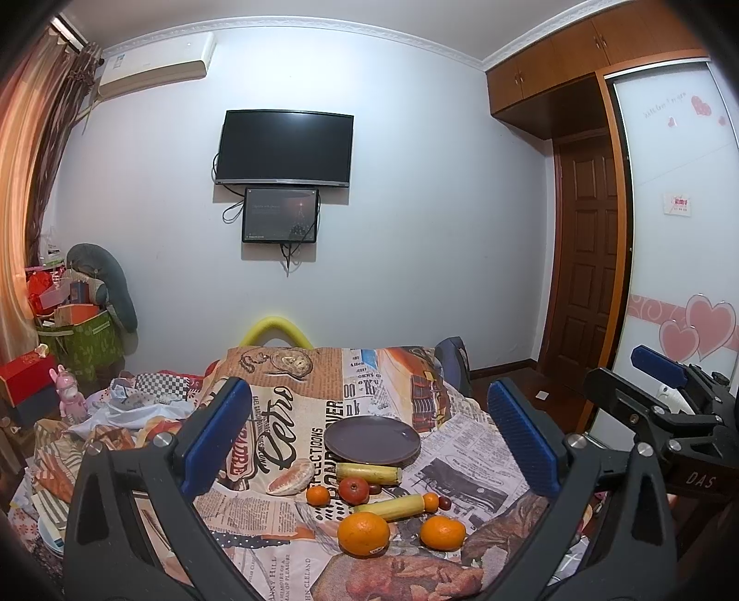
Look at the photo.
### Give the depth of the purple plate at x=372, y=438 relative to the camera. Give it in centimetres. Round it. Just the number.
54

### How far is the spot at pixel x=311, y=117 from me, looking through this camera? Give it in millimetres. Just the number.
1312

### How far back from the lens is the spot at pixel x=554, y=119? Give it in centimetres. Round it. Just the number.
145

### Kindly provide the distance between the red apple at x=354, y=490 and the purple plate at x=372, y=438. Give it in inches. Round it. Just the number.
7

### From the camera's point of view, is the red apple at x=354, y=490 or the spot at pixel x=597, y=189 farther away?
spot at pixel x=597, y=189

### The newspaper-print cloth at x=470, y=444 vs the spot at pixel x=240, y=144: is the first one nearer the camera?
Yes

